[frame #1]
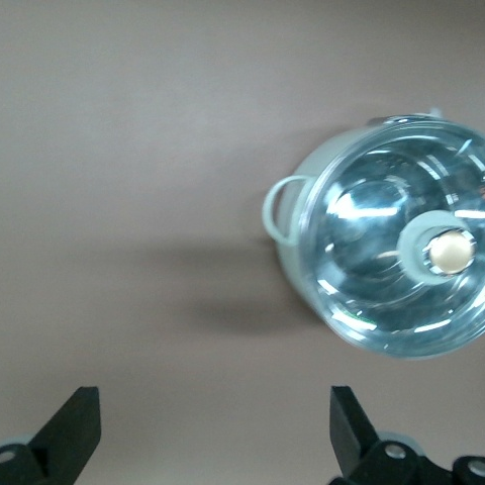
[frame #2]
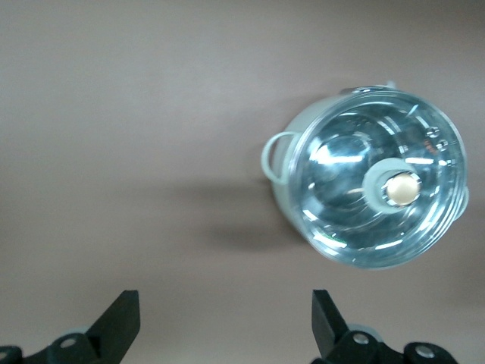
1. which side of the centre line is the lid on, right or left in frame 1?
right
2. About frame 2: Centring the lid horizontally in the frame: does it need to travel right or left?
left
